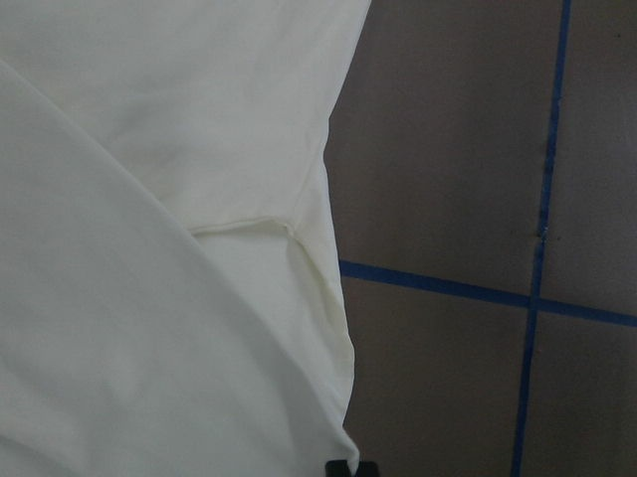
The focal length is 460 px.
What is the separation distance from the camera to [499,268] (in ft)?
1.168

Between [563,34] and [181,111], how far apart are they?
342mm

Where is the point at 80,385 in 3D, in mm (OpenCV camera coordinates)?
(-116, 70, 224)

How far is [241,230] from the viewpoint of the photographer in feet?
0.872

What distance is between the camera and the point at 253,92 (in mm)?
273

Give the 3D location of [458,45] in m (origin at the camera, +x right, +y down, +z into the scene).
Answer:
(0.105, -0.147, 0.347)

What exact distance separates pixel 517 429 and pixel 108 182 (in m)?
0.336

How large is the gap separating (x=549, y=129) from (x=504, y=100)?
0.181ft

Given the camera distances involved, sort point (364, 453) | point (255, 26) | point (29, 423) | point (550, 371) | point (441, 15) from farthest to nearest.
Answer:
point (550, 371)
point (441, 15)
point (364, 453)
point (255, 26)
point (29, 423)

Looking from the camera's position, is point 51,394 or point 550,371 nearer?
point 51,394

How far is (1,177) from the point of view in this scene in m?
0.214

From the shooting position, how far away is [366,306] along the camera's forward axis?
11.93 inches

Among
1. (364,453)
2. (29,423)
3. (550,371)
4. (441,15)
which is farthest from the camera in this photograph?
(550,371)

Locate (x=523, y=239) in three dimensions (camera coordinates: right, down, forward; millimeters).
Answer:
(162, -1, 369)

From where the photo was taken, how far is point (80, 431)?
0.734 feet

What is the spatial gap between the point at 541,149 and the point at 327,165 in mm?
202

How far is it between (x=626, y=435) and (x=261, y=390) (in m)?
0.367

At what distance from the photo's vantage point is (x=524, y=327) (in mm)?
365

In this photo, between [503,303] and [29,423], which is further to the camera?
[503,303]

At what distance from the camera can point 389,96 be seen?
31.7cm

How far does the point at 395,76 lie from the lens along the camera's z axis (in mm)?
321

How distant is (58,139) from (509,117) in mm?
316
